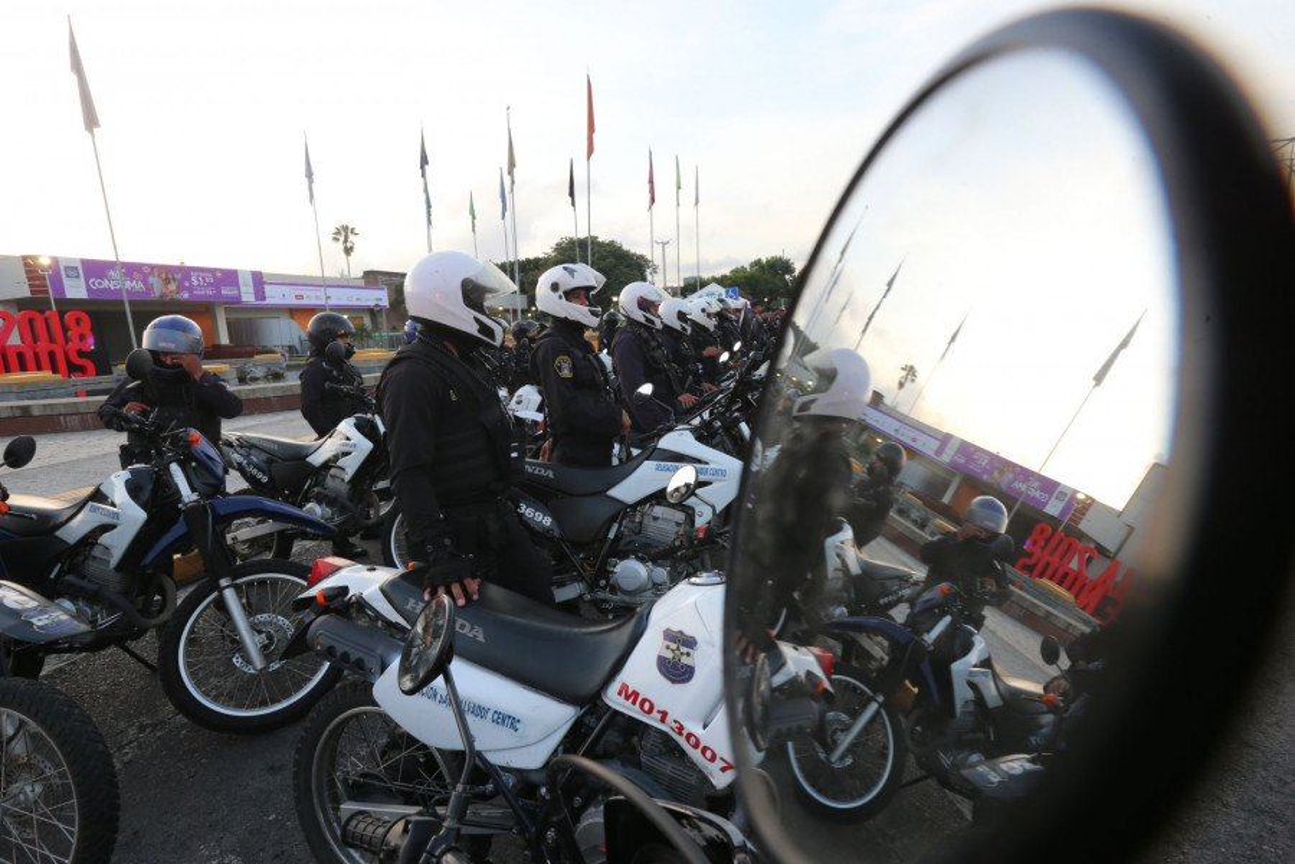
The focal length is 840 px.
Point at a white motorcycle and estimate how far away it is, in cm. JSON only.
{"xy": [613, 519], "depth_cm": 356.7}
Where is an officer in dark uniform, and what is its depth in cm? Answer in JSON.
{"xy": [456, 437], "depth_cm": 271.4}
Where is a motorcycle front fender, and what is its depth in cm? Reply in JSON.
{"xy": [232, 514], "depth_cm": 312.7}
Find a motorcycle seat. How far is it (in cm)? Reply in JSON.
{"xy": [533, 640], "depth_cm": 204.7}
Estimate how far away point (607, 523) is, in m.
3.555
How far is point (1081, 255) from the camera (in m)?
0.801
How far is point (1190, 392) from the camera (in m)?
0.757
